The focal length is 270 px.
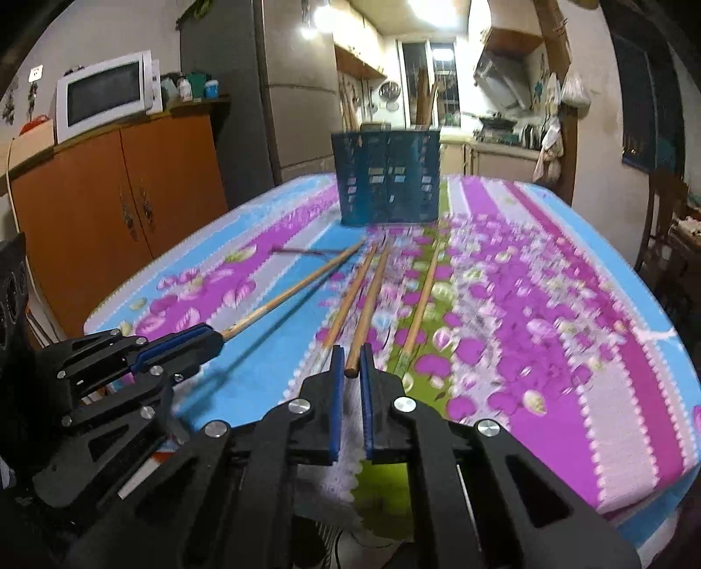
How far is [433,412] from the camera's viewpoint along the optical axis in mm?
74

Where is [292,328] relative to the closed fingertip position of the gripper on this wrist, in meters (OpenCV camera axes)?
(-0.050, -0.005, 0.087)

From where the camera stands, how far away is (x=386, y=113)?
3.011m

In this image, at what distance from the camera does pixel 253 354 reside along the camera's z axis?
0.637 feet

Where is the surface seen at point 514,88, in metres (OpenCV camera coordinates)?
(1.320, -1.637, 1.419)

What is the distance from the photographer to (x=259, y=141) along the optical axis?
90.0 cm

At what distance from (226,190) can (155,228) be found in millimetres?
448

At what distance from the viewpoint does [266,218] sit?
1.580 feet

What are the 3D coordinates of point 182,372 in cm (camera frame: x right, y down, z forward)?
(-9.0, 4.4, 11.6)

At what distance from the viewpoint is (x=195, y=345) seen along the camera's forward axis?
0.132 metres

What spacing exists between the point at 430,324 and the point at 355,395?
8.4cm

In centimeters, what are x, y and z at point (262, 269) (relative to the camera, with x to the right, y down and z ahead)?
(-10.7, -2.3, 30.7)

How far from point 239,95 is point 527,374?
3.995ft

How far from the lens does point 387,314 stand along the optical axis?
0.721 feet

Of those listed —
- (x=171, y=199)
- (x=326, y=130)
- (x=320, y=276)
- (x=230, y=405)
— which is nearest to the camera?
(x=230, y=405)

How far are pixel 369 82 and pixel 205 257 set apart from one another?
367.2 centimetres

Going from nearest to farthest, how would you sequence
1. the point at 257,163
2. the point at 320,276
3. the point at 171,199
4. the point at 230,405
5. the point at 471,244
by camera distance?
the point at 230,405 → the point at 320,276 → the point at 471,244 → the point at 171,199 → the point at 257,163

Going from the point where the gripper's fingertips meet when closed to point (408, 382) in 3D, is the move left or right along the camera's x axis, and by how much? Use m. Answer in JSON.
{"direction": "right", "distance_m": 0.035}

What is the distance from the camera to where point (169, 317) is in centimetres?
24.5

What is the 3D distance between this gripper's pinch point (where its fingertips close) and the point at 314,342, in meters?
0.078

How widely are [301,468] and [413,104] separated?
12.900ft

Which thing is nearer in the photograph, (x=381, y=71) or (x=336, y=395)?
(x=336, y=395)

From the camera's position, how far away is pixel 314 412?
7.9cm

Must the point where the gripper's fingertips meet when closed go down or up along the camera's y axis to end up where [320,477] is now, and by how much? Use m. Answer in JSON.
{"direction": "down", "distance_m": 0.060}

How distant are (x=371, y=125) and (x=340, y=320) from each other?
312.2 cm

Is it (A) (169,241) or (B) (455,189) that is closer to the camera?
(B) (455,189)

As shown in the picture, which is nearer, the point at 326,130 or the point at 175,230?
the point at 175,230
